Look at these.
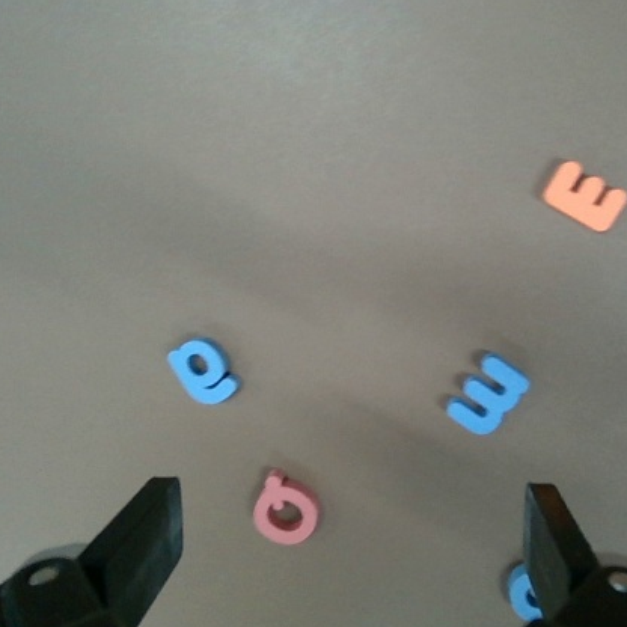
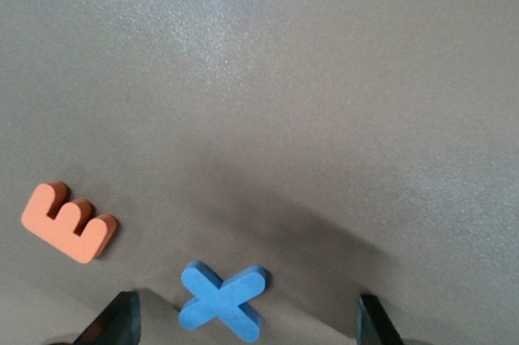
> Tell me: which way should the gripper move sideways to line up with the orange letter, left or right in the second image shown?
Left
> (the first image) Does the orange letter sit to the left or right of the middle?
Right
